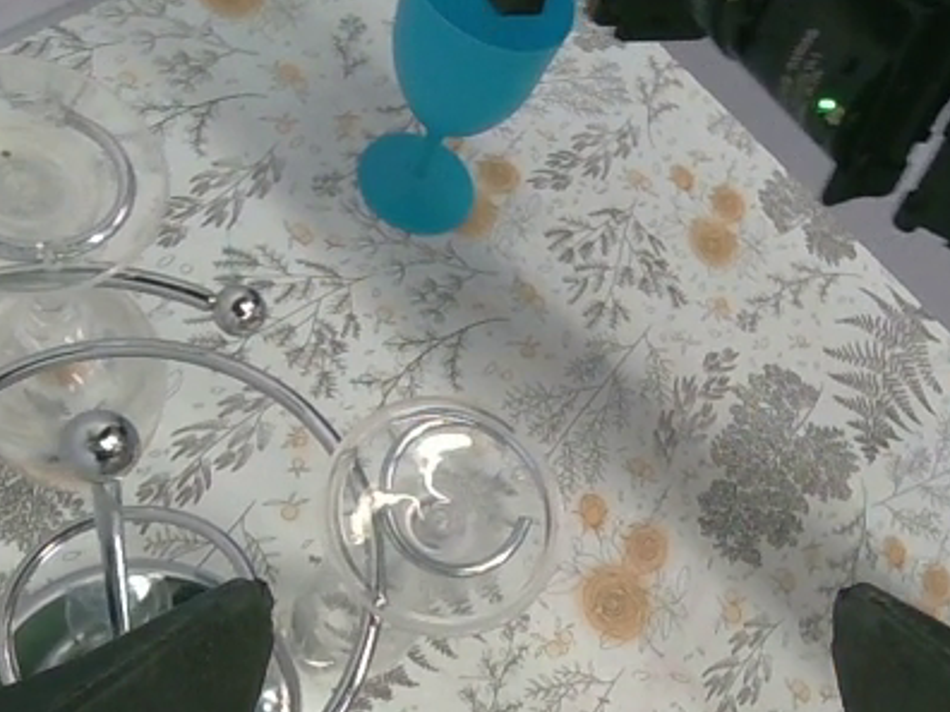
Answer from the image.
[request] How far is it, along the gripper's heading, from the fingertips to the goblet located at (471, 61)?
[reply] Roughly 355 mm
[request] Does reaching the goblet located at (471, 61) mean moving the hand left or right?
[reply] Left
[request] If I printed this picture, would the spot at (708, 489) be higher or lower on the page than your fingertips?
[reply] Higher
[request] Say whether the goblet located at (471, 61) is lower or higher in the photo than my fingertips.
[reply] Higher
